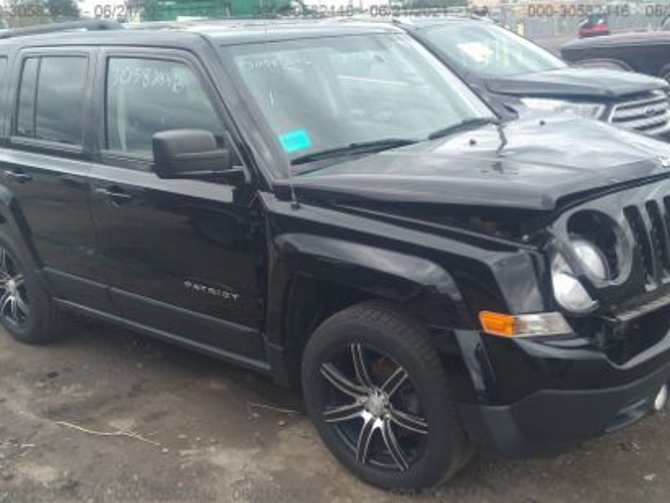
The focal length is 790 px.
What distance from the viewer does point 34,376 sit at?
15.7 feet

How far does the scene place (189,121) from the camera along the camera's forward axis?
143 inches

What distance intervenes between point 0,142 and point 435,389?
326 cm

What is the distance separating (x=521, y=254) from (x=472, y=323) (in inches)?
11.5

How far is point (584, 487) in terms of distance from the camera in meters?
3.21

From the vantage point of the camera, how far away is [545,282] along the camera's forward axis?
2661 millimetres

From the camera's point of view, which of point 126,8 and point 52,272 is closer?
point 52,272

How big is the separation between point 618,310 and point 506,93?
5157 millimetres

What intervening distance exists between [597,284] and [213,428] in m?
2.12

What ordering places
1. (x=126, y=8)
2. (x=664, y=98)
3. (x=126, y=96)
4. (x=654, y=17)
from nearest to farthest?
(x=126, y=96), (x=664, y=98), (x=126, y=8), (x=654, y=17)

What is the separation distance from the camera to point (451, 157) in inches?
128

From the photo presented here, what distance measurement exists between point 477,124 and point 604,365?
5.59 ft

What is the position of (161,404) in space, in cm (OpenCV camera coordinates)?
(-94, 83, 428)

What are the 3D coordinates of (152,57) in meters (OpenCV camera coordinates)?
(-0.85, -0.90, 3.79)

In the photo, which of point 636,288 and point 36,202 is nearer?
point 636,288

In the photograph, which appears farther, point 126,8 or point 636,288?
point 126,8

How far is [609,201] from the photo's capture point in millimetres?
2863

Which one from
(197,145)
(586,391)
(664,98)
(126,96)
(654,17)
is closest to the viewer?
(586,391)

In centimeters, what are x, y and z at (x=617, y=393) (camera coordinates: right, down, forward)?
(99, 49, 268)

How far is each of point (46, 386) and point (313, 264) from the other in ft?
7.49

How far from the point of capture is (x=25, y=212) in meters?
4.73

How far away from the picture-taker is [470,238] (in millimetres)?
2752

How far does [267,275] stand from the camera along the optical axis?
3.42 metres
